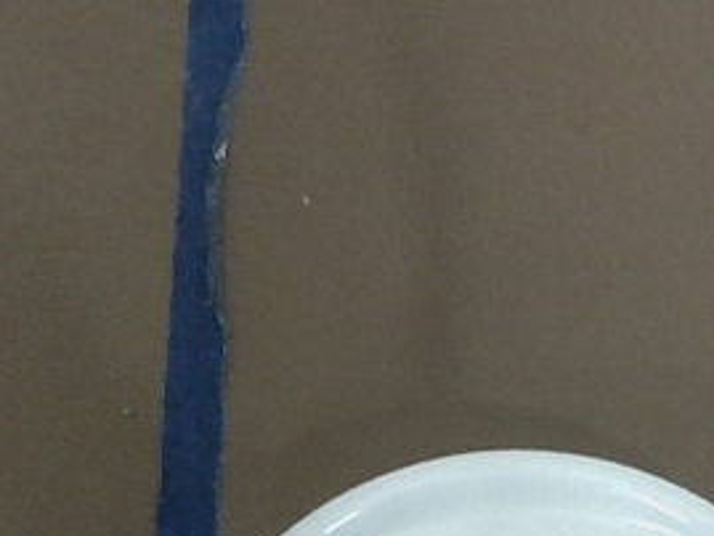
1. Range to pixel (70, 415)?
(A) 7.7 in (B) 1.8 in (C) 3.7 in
(A)
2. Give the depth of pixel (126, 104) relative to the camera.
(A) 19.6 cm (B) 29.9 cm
(A)
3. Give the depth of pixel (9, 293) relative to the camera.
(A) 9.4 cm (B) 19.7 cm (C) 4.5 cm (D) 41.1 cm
(B)
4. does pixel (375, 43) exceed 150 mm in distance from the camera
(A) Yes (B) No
(A)
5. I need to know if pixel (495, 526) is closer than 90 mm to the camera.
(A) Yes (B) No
(B)
